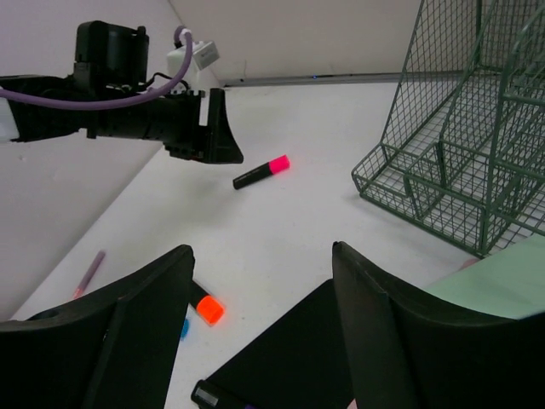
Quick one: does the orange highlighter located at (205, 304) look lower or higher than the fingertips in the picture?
Lower.
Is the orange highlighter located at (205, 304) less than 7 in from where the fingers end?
No.
